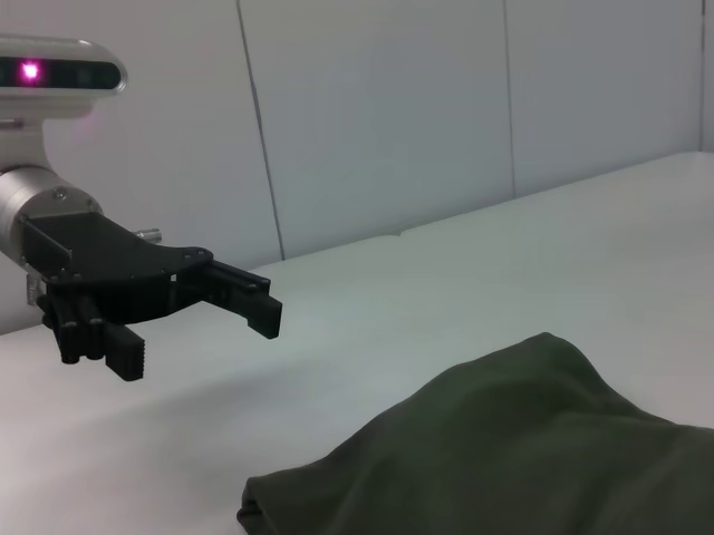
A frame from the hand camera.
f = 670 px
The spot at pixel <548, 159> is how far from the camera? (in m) 1.066 metres
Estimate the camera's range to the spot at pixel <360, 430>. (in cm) 45.0 centimetres
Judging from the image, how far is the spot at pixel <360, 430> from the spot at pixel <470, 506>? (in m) 0.105 metres
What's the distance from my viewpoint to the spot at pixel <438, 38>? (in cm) 93.4 centimetres
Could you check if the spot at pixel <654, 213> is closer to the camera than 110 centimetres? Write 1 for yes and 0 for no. 1
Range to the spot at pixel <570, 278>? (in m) 0.679 metres
